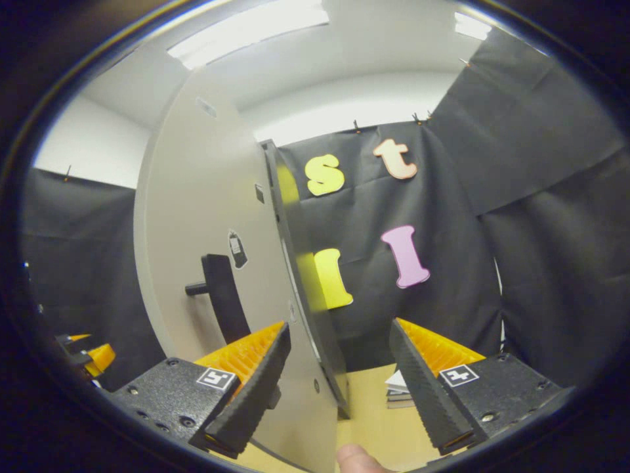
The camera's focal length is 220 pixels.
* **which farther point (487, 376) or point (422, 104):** Point (422, 104).
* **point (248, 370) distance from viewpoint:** 8 centimeters.
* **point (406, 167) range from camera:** 94 centimeters.
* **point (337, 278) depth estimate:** 88 centimeters.
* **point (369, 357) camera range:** 80 centimeters.
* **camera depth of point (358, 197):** 95 centimeters.
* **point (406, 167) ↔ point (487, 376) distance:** 106 centimeters.
